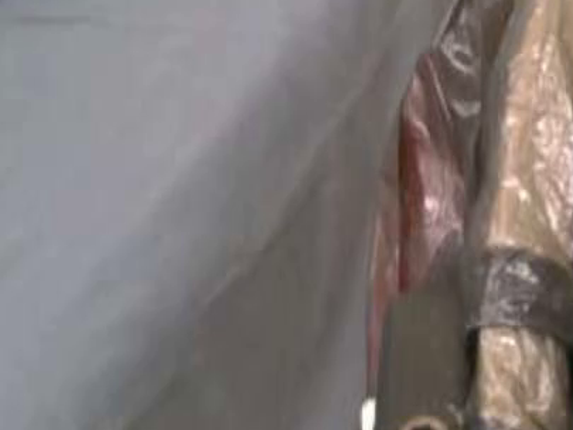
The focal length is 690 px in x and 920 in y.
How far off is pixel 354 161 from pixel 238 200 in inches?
4.71

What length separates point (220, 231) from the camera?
1.280ft

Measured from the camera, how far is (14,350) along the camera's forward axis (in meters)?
0.345

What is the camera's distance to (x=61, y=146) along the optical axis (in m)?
0.468

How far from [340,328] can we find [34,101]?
246 mm

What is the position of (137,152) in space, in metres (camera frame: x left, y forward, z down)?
(0.082, 0.428, -0.026)

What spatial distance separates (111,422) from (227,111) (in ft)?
0.523

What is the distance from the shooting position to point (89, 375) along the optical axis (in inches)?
13.08

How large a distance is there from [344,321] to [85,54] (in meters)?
0.247

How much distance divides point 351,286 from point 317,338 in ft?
0.164

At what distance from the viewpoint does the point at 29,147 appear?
0.485 meters

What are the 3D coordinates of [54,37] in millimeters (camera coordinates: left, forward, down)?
(179, 607, -105)

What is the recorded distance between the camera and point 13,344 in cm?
34.8

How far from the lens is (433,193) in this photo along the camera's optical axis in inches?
6.37

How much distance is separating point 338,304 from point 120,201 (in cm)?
15.5

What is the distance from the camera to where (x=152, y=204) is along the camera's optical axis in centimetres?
38.6

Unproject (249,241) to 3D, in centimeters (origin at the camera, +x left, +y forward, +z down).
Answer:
(1.9, 40.3, 1.2)

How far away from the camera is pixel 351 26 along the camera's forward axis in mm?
512
